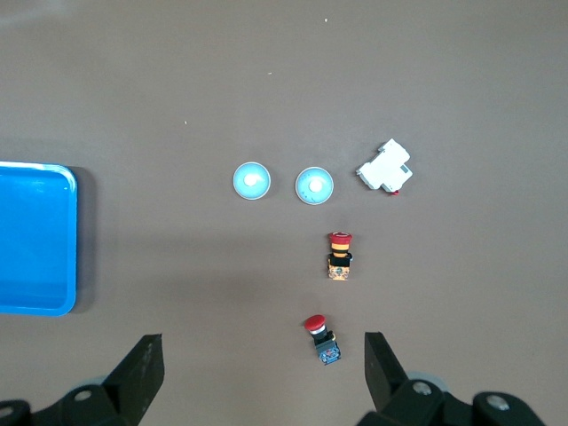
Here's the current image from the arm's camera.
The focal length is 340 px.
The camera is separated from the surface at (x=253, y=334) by 616 mm.
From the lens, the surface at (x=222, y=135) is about 592 mm away.
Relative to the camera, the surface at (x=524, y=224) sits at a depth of 587 mm.
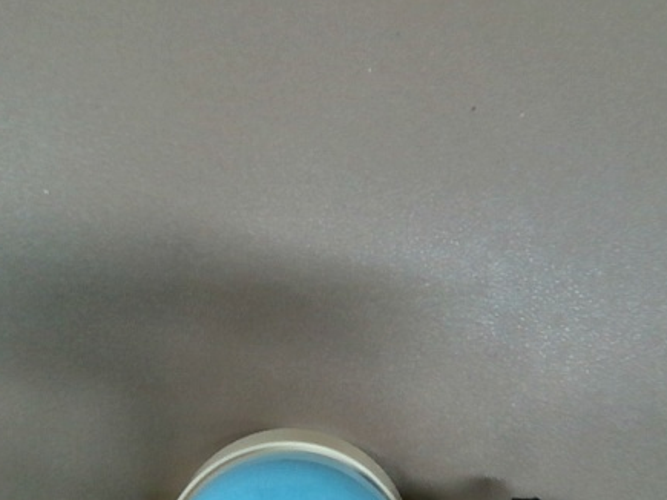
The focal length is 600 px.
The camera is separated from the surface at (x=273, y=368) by 154 mm.
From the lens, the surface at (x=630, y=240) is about 154 mm away.
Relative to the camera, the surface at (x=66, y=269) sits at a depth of 157 mm.
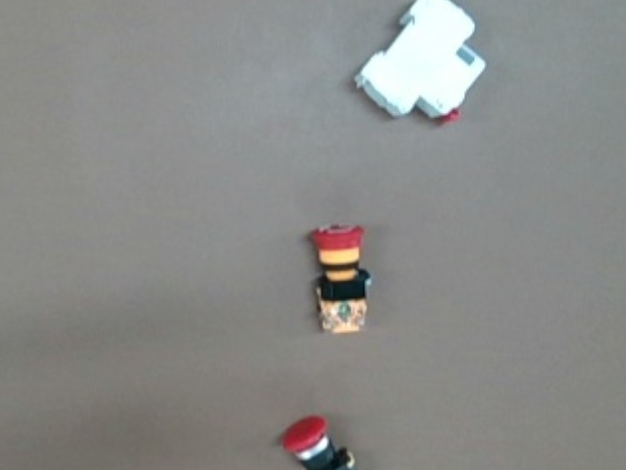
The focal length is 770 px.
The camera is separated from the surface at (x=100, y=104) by 573 mm.
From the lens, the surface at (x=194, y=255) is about 590 mm away.
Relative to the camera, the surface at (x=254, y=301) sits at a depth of 597 mm.
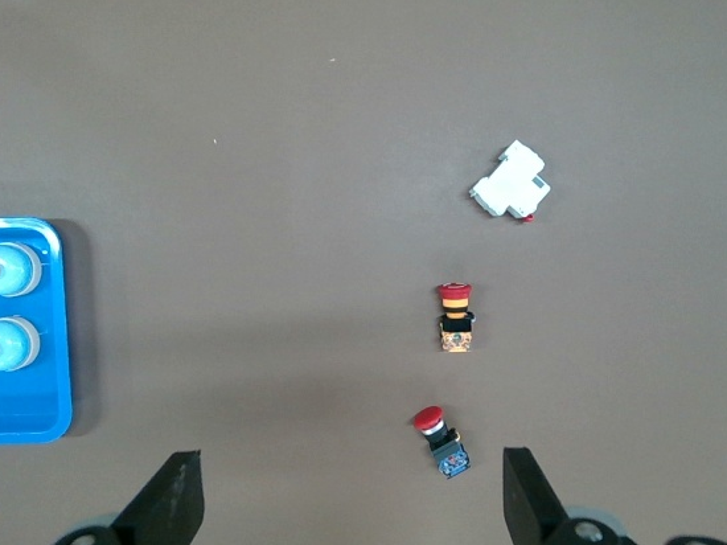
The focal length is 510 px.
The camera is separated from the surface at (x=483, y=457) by 619 mm.
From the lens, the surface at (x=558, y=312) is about 602 mm away.
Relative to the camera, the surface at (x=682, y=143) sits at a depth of 581 mm.
